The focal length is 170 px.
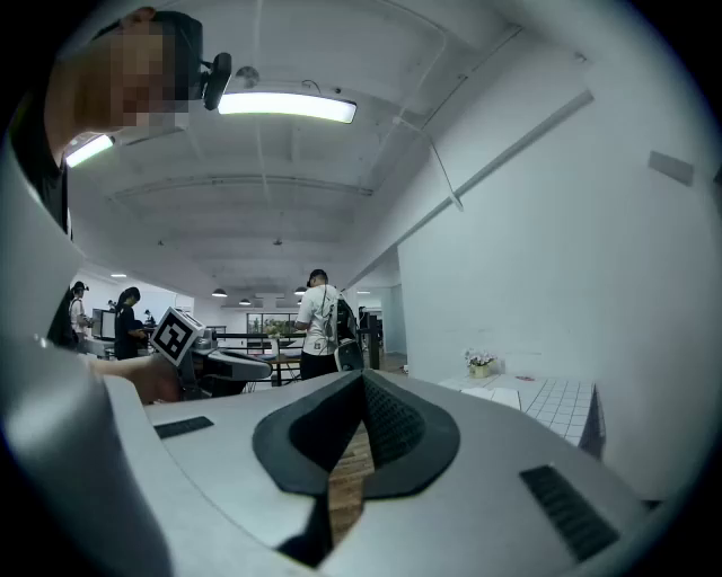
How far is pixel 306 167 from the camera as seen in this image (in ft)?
7.293

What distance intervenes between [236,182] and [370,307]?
4.384 metres

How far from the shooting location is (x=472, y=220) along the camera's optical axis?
1.148 meters

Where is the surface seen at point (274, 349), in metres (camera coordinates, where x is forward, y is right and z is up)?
(2.296, -1.346, -0.953)

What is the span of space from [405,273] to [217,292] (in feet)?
20.164

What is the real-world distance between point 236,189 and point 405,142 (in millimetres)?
3011

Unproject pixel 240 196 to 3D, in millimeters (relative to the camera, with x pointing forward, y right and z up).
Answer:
(2659, -2408, 1760)

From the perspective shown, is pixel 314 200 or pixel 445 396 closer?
pixel 445 396

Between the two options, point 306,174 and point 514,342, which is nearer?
point 514,342

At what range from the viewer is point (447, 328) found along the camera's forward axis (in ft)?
4.574

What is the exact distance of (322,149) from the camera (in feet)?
6.481

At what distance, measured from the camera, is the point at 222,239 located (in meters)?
3.768

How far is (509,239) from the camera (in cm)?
87.5

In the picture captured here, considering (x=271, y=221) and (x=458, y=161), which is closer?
(x=458, y=161)

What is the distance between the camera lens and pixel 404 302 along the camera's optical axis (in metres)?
2.077

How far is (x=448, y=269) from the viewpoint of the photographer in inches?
55.42

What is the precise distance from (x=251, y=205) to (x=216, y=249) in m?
2.494

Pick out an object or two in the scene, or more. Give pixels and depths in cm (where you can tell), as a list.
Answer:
- flowers [480, 360]: 87.8 cm
- table [558, 398]
